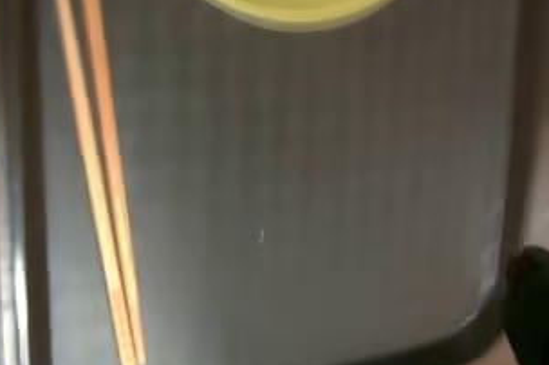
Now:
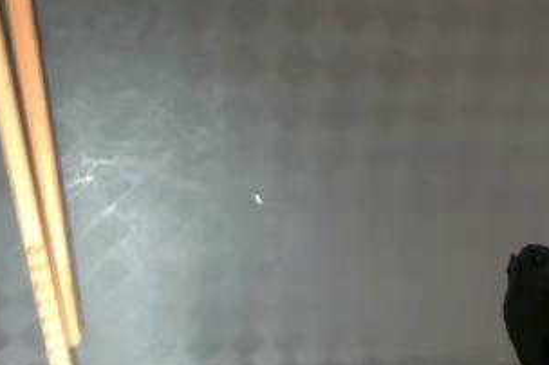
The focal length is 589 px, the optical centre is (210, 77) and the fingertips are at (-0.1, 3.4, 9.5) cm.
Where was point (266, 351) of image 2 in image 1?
[269, 354]
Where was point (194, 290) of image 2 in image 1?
[218, 312]
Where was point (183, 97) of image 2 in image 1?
[208, 170]
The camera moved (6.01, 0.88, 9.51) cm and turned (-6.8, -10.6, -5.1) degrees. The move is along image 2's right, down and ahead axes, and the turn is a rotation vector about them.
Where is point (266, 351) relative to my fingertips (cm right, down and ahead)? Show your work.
Match in image 1: (269, 354)
Lens distortion: small
Without the rotation = (269, 354) rotated by (6.8, 10.6, 5.1) degrees = (355, 289)
Parallax in x = 355 - 266 = 89 px
Pixels from centre = 355 - 210 = 145 px
Depth = (focal length * move right - pixels from centre * move ahead) / parallax = (589 * 6.01 - 145 * 9.51) / 89 = (3539.89 - 1378.95) / 89 = 2160.94 / 89 = 24.3 cm
Right of the camera = (x - centre x) * depth / focal length = (266 - 210) * 24.3 / 589 = 2.3 cm
Down from the camera = (y - centre y) * depth / focal length = (351 - 77) * 24.3 / 589 = 11.3 cm
Offset = (right, down, depth) - fingertips = (2.3, 11.3, 24.3) - (-0.1, 3.4, 9.5) = (2.4, 7.9, 14.8) cm
Would the fingertips close on that exact spot? no
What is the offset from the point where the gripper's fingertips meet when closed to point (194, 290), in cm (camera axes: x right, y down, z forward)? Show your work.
Match in image 1: (218, 312)
Lens distortion: small
Without the rotation = (218, 312) rotated by (6.8, 10.6, 5.1) degrees = (308, 242)
Parallax in x = 308 - 194 = 114 px
Pixels from centre = 308 - 210 = 98 px
Depth = (focal length * move right - pixels from centre * move ahead) / parallax = (589 * 6.01 - 98 * 9.51) / 114 = (3539.89 - 931.98) / 114 = 2607.91 / 114 = 22.9 cm
Right of the camera = (x - centre x) * depth / focal length = (194 - 210) * 22.9 / 589 = -0.6 cm
Down from the camera = (y - centre y) * depth / focal length = (290 - 77) * 22.9 / 589 = 8.3 cm
Offset = (right, down, depth) - fingertips = (-0.6, 8.3, 22.9) - (-0.1, 3.4, 9.5) = (-0.5, 4.9, 13.4) cm
Would the fingertips close on that exact spot? no
